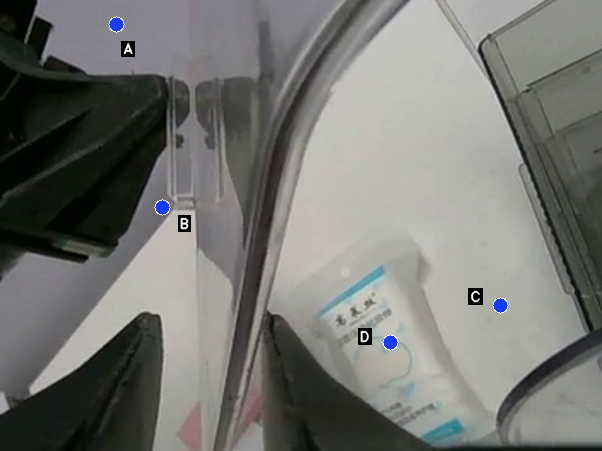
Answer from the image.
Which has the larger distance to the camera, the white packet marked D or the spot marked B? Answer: spot marked B
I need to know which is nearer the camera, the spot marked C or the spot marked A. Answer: spot marked C
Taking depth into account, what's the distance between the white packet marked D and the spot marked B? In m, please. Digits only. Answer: 0.386
